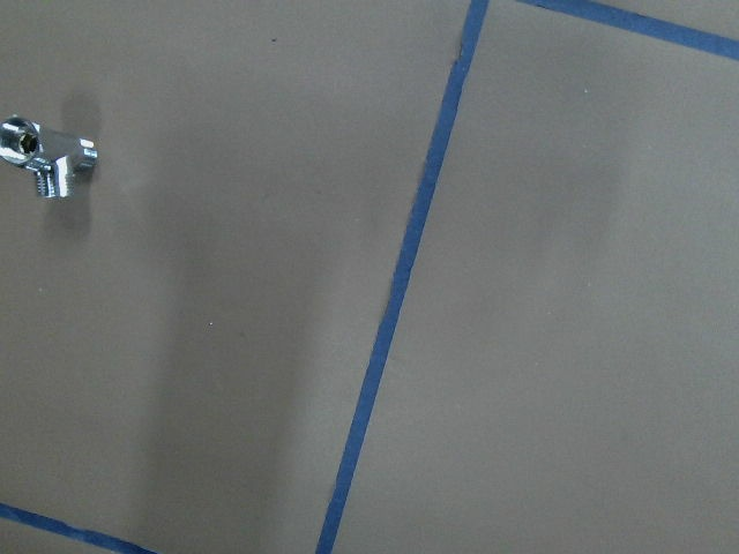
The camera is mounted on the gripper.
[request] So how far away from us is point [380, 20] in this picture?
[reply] 0.313 metres.
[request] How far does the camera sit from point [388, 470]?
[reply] 0.343 metres.
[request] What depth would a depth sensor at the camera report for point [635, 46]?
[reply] 0.308 metres.
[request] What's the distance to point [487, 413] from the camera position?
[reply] 0.336 metres.
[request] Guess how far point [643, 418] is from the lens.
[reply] 0.332 metres.
